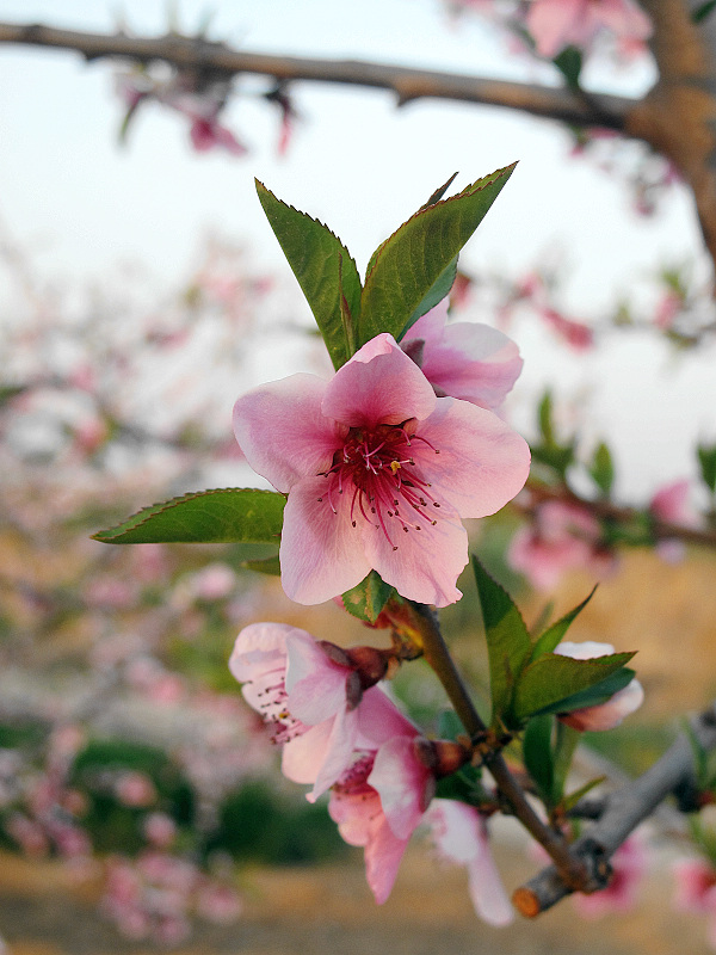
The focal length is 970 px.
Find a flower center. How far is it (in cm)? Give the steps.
Pixel: (383, 479)
Edges: (352, 427), (413, 529)
Apparent size = sqrt((413 - 352)^2 + (529 - 427)^2) = 119 px
True size ≈ 1.6 cm
Distance = focal length * true size / apparent size = 970 * 1.6 / 119 = 13.0 cm
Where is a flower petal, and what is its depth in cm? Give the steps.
Pixel: (319, 544)
Edges: (313, 478), (323, 599)
Apparent size = sqrt((323 - 313)^2 + (599 - 478)^2) = 121 px
True size ≈ 1.5 cm
Distance = focal length * true size / apparent size = 970 * 1.5 / 121 = 12.0 cm
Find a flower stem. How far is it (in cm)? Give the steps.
Pixel: (495, 757)
Edges: (412, 604), (576, 888)
Apparent size = sqrt((576 - 412)^2 + (888 - 604)^2) = 328 px
True size ≈ 4.5 cm
Distance = focal length * true size / apparent size = 970 * 4.5 / 328 = 13.3 cm
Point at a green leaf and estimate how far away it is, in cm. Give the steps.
Pixel: (204, 521)
Edges: (92, 535), (281, 511)
Apparent size = sqrt((281 - 92)^2 + (535 - 511)^2) = 191 px
True size ≈ 2.3 cm
Distance = focal length * true size / apparent size = 970 * 2.3 / 191 = 11.7 cm
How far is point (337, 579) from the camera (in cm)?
11.8
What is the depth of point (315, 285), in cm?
11.6
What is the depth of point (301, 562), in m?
0.116
